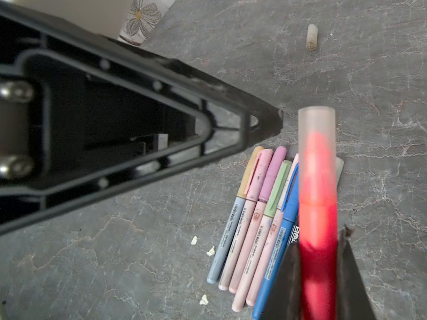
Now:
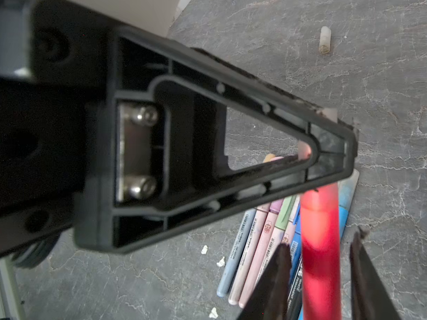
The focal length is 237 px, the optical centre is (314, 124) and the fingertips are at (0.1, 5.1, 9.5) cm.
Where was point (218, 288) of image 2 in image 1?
[208, 276]
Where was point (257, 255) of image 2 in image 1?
[246, 242]
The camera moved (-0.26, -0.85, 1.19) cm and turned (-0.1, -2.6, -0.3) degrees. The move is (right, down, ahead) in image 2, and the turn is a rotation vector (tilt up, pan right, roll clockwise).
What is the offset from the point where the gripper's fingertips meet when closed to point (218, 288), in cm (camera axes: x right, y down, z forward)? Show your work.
Match in image 1: (208, 276)
Lens distortion: small
Corrected for the turn = (208, 276) rotated by (0.1, 2.6, 0.3) degrees = (220, 272)
Disparity in y = 272 - 288 = -16 px
Pixels from centre = 272 - 124 = 148 px
Depth = (focal length × move down - pixels from centre × move ahead) / disparity = (237 × (-0.85) - 148 × 1.19) / (-16) = (-201.45 - 176.12) / (-16) = -377.57 / (-16) = 23.6 cm
Right of the camera ≈ -9.6 cm
Down from the camera ≈ 15.3 cm
From the fingertips = (right, down, depth) - fingertips = (-9.6, 15.3, 23.6) - (0.1, 5.1, 9.5) = (-9.7, 10.2, 14.1) cm
Between the fingers? no
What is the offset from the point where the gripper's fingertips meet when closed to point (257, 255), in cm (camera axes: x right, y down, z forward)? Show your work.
Match in image 1: (246, 242)
Lens distortion: small
Corrected for the turn = (246, 242) rotated by (0.1, 2.6, 0.3) degrees = (257, 240)
Disparity in y = 240 - 255 = -15 px
Pixels from centre = 240 - 124 = 116 px
Depth = (focal length × move down - pixels from centre × move ahead) / disparity = (237 × (-0.85) - 116 × 1.19) / (-15) = (-201.45 - 138.04) / (-15) = -339.49 / (-15) = 22.6 cm
Right of the camera ≈ -5.5 cm
Down from the camera ≈ 11.7 cm
From the fingertips = (right, down, depth) - fingertips = (-5.5, 11.7, 22.6) - (0.1, 5.1, 9.5) = (-5.6, 6.6, 13.1) cm
Between the fingers? no
